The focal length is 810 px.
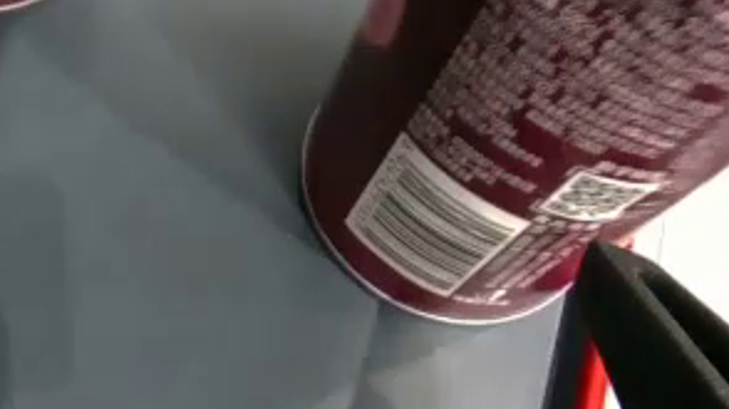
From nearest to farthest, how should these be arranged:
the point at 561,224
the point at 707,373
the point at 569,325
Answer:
the point at 707,373
the point at 561,224
the point at 569,325

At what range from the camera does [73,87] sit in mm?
174

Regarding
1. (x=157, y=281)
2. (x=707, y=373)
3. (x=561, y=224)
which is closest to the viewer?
(x=707, y=373)

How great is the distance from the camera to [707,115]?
11.0 centimetres

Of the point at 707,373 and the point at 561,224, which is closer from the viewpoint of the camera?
the point at 707,373

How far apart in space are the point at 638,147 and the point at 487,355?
0.07m

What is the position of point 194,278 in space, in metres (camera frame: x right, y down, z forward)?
(-0.034, 0.015, 0.160)

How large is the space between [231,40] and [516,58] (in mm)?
93

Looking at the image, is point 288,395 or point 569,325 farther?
point 569,325

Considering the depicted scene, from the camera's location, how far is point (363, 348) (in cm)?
16.3

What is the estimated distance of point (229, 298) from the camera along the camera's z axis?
0.526 feet

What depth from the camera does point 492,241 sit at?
0.14 meters

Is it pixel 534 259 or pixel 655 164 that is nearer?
pixel 655 164

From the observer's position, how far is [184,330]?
0.15 metres

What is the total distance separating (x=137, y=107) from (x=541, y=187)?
9.1cm

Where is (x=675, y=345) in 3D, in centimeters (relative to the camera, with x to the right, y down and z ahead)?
(3.8, 1.8, 11.0)

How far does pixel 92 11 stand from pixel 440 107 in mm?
97

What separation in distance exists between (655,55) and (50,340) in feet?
0.36

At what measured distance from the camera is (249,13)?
195 millimetres

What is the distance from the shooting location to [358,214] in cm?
15.9

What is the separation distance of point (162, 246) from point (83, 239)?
16 mm

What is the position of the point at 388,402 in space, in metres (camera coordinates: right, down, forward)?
(0.004, 0.039, 0.159)

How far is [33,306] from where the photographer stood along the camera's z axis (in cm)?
14.9
